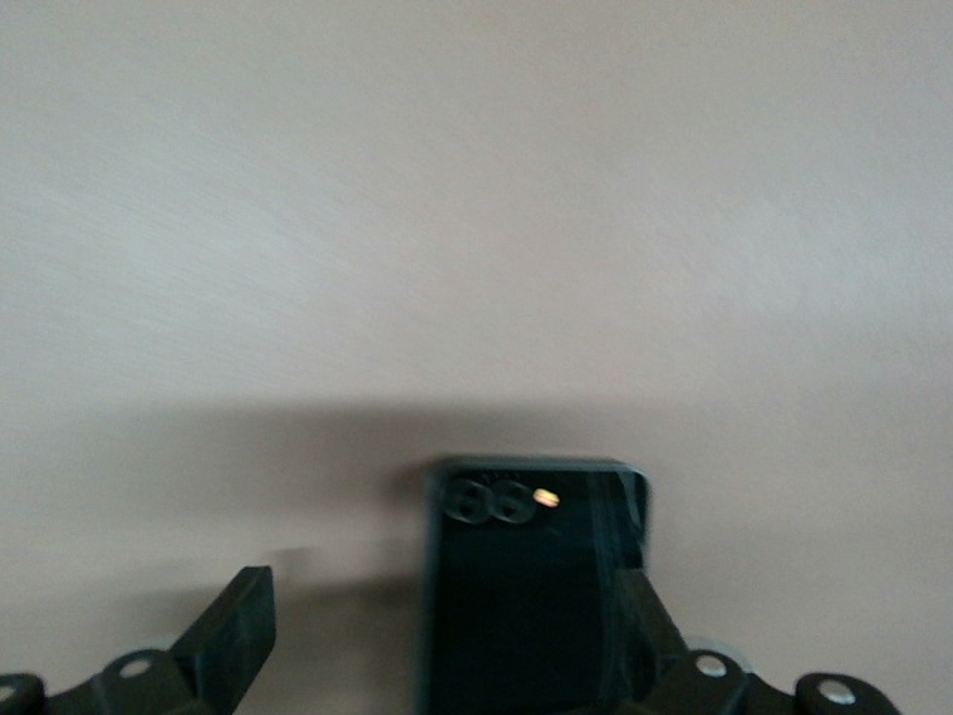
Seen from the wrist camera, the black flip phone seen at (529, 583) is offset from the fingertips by 2.4 cm right.
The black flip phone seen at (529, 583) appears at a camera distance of 16.5 cm.
